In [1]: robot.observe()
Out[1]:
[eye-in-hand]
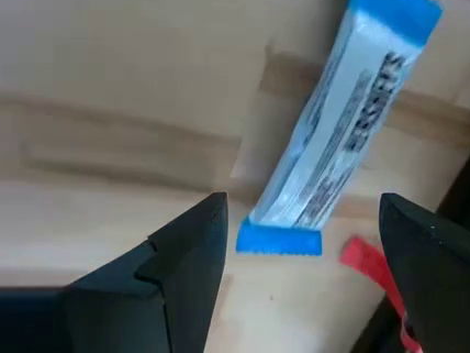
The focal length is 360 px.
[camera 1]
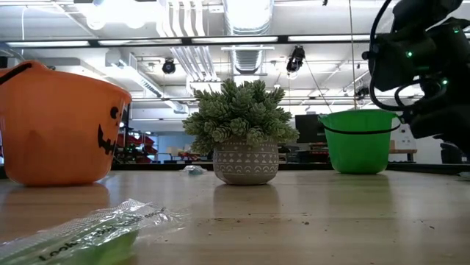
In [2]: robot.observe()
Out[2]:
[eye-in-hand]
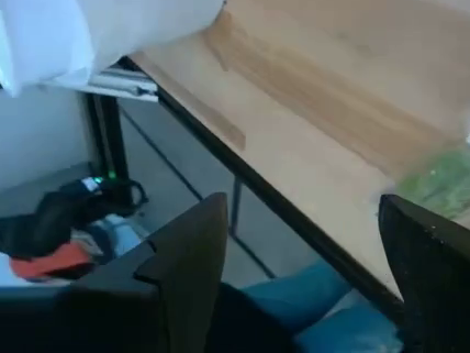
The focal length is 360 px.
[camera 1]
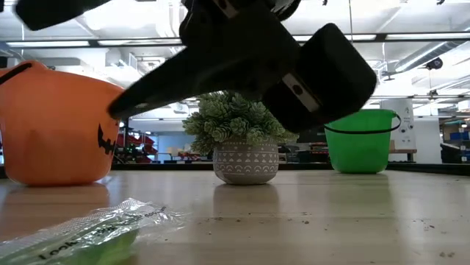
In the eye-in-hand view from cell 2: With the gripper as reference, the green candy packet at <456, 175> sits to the right.
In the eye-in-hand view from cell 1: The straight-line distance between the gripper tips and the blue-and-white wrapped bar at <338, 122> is one inch.
